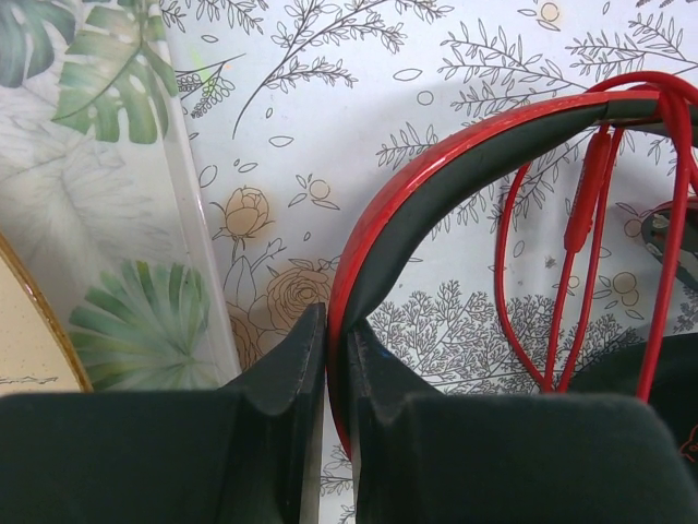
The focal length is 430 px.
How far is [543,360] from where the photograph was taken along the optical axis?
185 mm

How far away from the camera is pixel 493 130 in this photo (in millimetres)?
114

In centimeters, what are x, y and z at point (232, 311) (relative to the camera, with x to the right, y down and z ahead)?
(-4.2, 1.8, 16.8)

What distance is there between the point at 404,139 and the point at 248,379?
11.8 cm

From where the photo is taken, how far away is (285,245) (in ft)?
0.55

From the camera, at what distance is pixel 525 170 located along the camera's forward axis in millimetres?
173

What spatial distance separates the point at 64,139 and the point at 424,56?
0.14 meters

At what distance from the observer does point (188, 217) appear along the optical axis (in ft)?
0.51

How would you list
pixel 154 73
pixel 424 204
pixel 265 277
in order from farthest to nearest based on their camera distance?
pixel 265 277, pixel 154 73, pixel 424 204

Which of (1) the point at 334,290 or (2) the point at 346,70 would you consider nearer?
(1) the point at 334,290

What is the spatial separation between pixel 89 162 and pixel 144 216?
2.6cm

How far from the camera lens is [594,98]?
0.12 m

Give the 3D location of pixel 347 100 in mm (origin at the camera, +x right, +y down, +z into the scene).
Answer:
(3, -64, 165)

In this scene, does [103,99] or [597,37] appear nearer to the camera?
[103,99]

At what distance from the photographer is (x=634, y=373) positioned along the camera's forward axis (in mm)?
173

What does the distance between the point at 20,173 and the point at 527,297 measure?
0.20 meters

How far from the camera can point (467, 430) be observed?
0.105 feet
